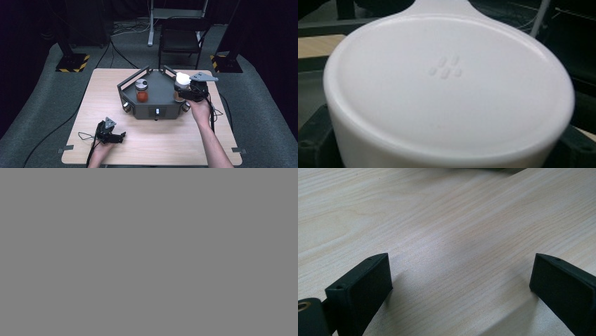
Operator: Find the distance between the white-lidded container near (447, 111) and the camera. [cm] Answer in JSON.
Robot: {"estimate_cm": 6.0}
Operator: I'd like the distance from the camera to the point at (585, 36). [cm] Answer in JSON.
Robot: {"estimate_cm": 122.9}
Operator: Taking depth into account, what's the distance between the point at (348, 94) and the white-lidded container near (447, 111)? [cm] Answer in JSON.
Robot: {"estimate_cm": 2.3}
Operator: What depth does the camera see the point at (576, 141) at? [cm] Answer in JSON.
Robot: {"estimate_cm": 7.7}
Operator: Next, the distance between the point at (576, 141) and the point at (497, 89). [cm] Answer in JSON.
Robot: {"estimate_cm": 2.8}
Operator: How long would a straight line from the point at (366, 119) to the point at (585, 36) be? [cm] Answer in JSON.
Robot: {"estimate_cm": 132.8}
Operator: From the camera's point of view, which is nearer: the point at (581, 105) or the point at (366, 119)? Answer in JSON.
Robot: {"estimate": "point at (366, 119)"}
